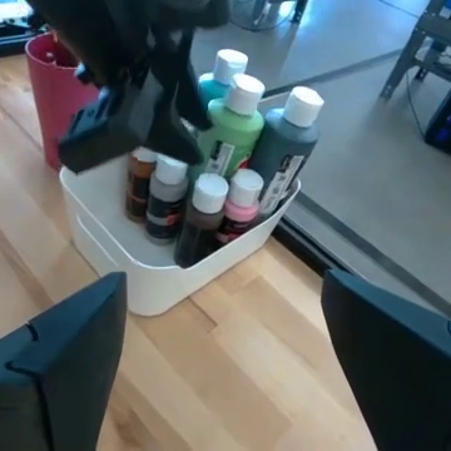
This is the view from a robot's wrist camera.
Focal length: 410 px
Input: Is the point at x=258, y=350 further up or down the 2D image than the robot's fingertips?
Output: The point at x=258, y=350 is further down in the 2D image.
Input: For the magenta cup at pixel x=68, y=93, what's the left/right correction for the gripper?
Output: About 5.2 in left.
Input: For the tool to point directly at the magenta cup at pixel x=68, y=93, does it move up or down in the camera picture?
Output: In the picture, up.
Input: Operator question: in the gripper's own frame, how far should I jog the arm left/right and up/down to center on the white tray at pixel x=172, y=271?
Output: Move the gripper 1.1 in left and 3.3 in down.
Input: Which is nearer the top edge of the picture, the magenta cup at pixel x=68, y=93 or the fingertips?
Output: The magenta cup at pixel x=68, y=93 is closer to the top edge than the fingertips.
